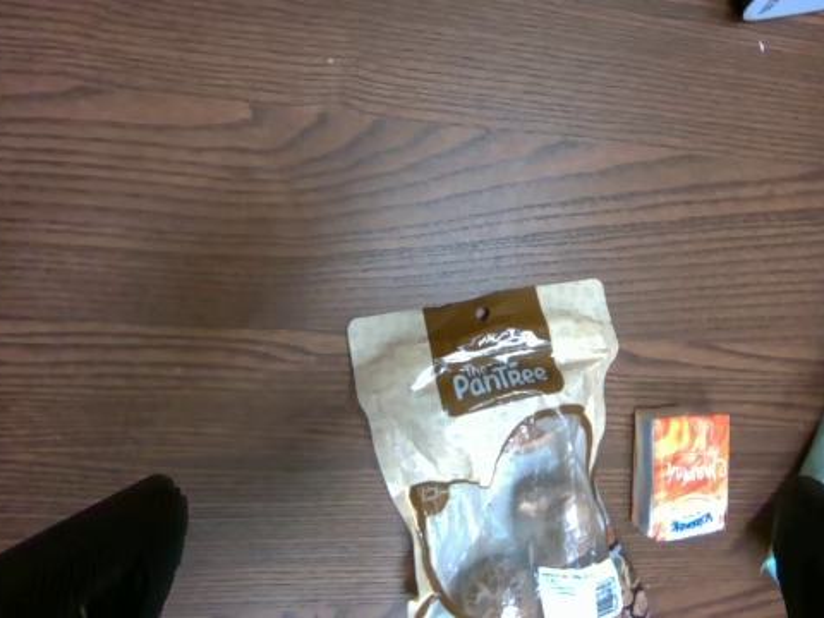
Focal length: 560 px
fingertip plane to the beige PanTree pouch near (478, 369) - 19.1 cm
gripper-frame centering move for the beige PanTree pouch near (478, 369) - right by 0.4 cm and down by 9.2 cm
